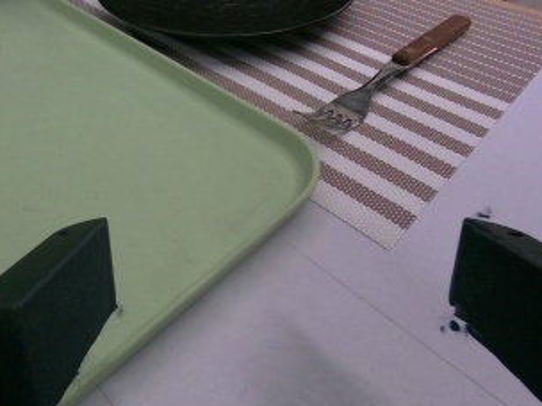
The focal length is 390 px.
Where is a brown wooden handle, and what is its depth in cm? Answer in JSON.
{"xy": [450, 31], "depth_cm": 27.9}
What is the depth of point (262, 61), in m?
0.264
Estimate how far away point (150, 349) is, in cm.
13.9
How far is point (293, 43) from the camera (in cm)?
28.0
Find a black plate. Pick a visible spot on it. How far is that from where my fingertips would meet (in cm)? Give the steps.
Where the fingertips would meet: at (276, 236), depth ≈ 11.2 cm
Black plate: at (191, 18), depth ≈ 29.3 cm
Ahead = object depth − fingertip depth = 29.3 − 11.2 = 18.1 cm
Right of the fingertips ≈ -5.0 cm
Down from the fingertips ≈ -15.4 cm
Straight-line distance = √(ahead² + right² + down²) = √(18.1² + (-5.0)² + (-15.4)²) = 24.3 cm
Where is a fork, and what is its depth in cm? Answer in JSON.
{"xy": [339, 116], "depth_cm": 22.6}
